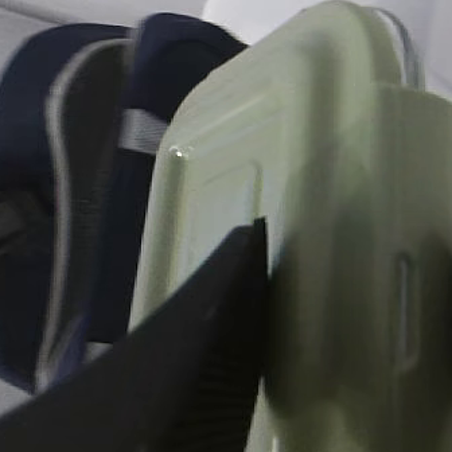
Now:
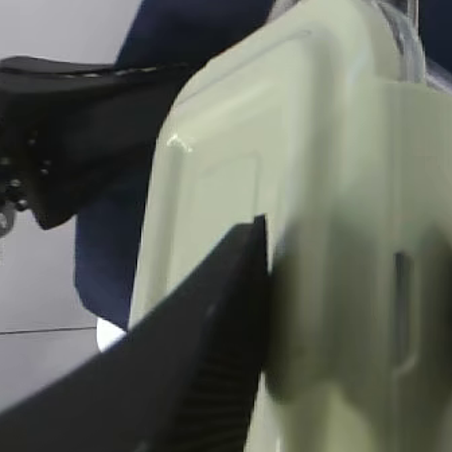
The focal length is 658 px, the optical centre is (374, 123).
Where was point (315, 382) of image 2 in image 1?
moved
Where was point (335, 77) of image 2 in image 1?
moved
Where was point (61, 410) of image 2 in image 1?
on the gripper
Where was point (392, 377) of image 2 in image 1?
moved
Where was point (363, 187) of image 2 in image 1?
moved
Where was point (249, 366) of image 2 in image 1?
on the gripper
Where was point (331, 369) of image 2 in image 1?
moved
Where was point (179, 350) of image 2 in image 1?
on the gripper
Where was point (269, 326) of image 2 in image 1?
on the gripper
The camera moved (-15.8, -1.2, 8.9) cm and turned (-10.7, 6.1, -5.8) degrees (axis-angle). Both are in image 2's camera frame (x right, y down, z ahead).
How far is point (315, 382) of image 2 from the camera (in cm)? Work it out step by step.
In image 1: it moved, so can't triangulate
Depth ≈ 10.1 cm
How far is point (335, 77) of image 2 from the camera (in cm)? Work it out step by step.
In image 1: it moved, so can't triangulate
Depth ≈ 11.3 cm
